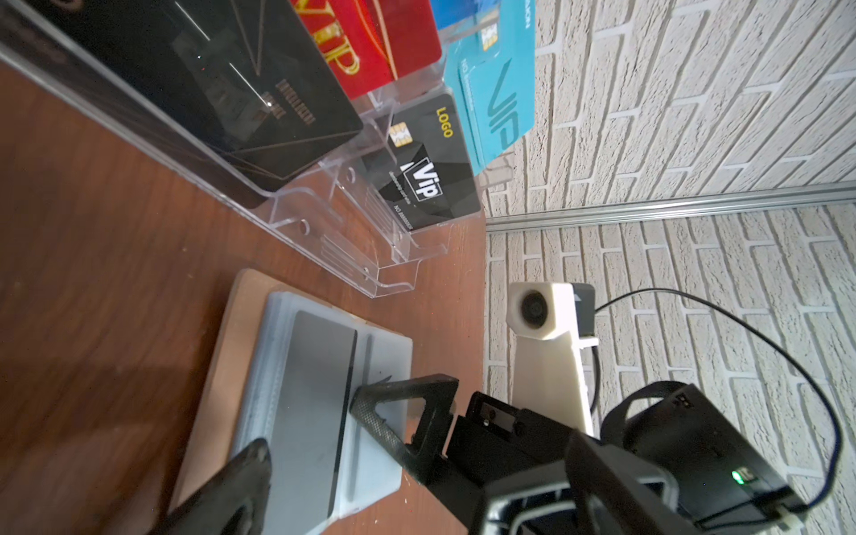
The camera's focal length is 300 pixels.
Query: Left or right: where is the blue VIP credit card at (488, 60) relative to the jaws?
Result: Right
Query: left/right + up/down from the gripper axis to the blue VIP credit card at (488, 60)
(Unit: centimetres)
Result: 3.7 cm right; 11.2 cm up
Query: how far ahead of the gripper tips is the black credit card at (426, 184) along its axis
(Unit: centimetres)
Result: 11.1 cm
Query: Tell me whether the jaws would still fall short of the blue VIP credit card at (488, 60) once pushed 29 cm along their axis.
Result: No
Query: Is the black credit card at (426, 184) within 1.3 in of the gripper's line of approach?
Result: No
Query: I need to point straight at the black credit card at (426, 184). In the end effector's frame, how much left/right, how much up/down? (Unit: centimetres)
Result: 0.6 cm right; 5.6 cm up
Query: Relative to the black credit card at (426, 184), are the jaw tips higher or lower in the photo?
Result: Lower
